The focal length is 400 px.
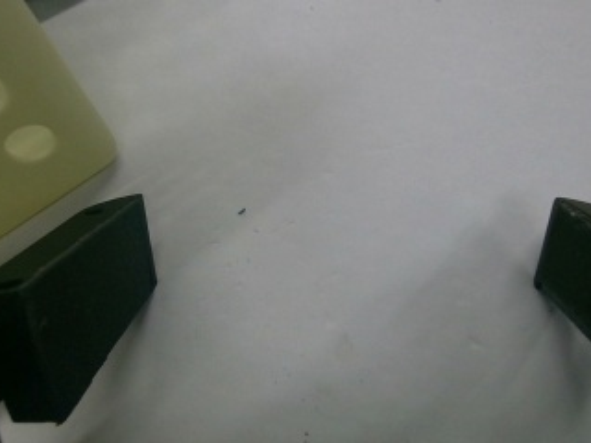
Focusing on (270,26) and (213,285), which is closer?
(213,285)

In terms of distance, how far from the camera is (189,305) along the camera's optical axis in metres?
0.10

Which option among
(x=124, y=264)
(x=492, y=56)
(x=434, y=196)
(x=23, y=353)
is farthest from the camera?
(x=492, y=56)

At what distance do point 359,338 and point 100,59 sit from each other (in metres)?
0.11

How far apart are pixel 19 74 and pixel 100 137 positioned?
25mm

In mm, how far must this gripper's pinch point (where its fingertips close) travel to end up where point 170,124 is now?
60

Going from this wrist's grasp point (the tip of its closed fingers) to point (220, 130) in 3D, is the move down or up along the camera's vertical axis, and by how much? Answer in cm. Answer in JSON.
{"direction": "up", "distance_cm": 2.8}

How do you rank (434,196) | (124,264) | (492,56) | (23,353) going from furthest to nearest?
1. (492,56)
2. (434,196)
3. (124,264)
4. (23,353)

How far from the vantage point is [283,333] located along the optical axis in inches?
3.61

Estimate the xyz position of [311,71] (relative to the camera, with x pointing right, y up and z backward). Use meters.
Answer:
(0.005, 0.046, -0.124)

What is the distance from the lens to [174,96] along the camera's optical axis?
0.12 metres

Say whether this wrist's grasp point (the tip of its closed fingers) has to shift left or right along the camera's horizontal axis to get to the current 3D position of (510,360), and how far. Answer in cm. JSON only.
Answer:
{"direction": "right", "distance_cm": 3.2}

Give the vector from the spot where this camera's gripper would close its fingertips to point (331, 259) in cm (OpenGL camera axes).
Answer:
(-0.8, -0.7, 1.2)

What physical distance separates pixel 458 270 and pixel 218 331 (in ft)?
0.19

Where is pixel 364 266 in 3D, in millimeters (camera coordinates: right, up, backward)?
(17, -11, -97)

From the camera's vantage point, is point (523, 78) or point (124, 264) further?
point (523, 78)

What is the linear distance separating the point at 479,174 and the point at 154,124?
0.09 metres

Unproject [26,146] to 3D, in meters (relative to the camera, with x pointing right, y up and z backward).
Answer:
(-0.057, 0.016, -0.088)

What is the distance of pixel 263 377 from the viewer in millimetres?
88

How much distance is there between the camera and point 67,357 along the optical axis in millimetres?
63

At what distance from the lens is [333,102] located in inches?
4.67

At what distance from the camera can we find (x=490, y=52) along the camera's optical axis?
0.13 meters

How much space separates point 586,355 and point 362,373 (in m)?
0.05

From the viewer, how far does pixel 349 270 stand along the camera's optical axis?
0.10 meters

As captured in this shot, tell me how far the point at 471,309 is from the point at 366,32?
93 millimetres

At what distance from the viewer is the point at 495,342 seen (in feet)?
0.29
